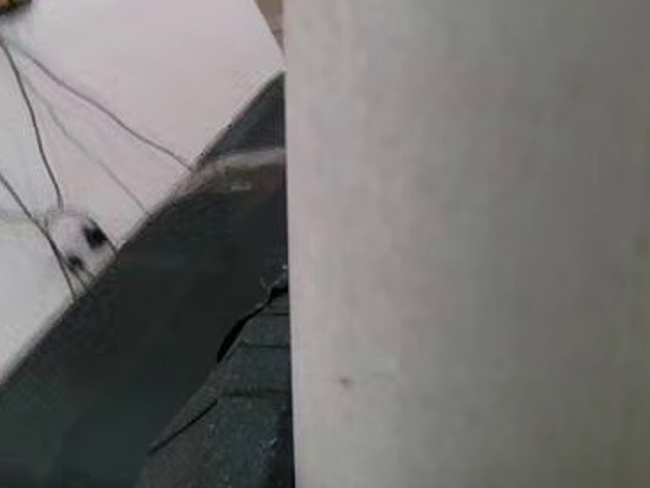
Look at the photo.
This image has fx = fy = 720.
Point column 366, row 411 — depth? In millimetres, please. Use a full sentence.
In camera coordinates, point column 366, row 411 has a depth of 55mm.

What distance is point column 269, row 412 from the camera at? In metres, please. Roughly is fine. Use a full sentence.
The estimated depth of point column 269, row 412 from the camera is 0.07m.

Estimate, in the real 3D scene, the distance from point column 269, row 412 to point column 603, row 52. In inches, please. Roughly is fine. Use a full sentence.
The Euclidean distance from point column 269, row 412 to point column 603, row 52 measures 2in.

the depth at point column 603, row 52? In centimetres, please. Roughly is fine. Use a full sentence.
Point column 603, row 52 is at a depth of 4cm.

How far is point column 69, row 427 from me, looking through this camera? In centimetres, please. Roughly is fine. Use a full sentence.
The range from the camera to point column 69, row 427 is 52cm.

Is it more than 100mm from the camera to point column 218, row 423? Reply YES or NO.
NO

